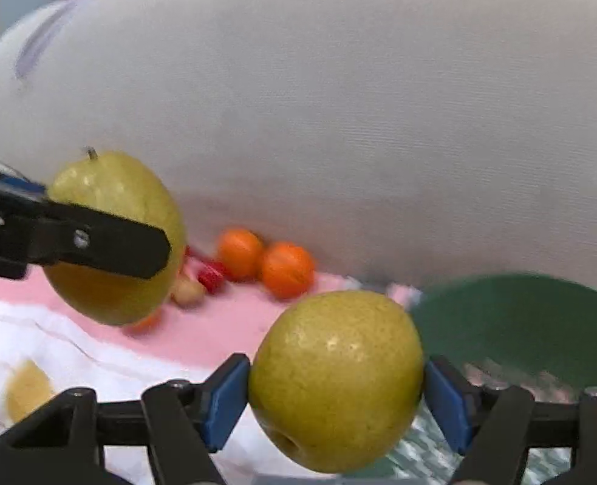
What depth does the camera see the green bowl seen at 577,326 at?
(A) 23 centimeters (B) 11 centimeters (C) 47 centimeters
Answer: A
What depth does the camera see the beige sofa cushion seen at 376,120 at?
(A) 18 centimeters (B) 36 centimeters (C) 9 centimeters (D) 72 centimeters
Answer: B
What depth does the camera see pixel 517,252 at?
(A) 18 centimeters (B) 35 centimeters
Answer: B
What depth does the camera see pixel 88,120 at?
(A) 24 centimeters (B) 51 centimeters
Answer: B
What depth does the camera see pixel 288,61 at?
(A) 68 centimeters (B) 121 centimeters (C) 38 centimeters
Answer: C
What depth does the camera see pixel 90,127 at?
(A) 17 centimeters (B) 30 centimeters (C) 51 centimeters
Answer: C
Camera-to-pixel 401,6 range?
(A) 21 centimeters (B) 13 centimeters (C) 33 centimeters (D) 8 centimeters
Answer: C
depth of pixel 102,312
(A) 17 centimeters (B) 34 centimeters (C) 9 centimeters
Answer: A
